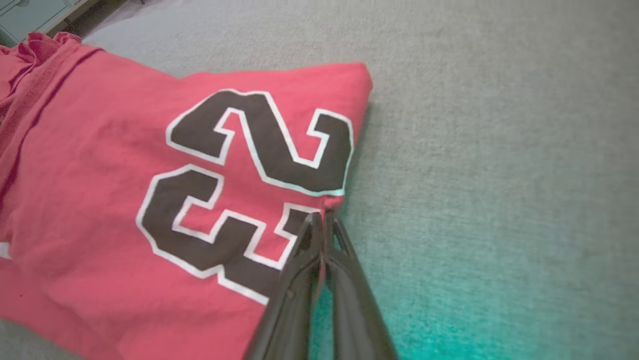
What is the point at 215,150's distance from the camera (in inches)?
3.94

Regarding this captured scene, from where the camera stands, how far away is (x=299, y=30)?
0.192 meters

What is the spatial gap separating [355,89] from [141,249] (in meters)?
0.116

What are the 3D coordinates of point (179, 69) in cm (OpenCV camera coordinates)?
(-12.0, -11.2, 20.7)

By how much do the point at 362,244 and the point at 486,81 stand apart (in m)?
0.107

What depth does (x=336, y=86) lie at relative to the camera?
0.111 metres

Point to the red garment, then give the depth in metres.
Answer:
(100, 190), 0.106 metres

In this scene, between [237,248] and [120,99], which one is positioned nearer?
[237,248]

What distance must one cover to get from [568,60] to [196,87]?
0.192 m

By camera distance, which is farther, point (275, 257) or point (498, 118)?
point (498, 118)

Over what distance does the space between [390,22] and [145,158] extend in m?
0.176

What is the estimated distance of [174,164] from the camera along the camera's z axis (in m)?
0.106

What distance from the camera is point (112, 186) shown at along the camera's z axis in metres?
0.105

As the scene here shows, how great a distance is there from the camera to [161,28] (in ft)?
0.926

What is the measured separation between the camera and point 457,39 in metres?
0.144

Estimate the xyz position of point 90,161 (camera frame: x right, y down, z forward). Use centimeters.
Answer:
(-10.5, -1.8, 10.9)

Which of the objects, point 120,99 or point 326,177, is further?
point 120,99

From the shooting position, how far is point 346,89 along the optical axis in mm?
111
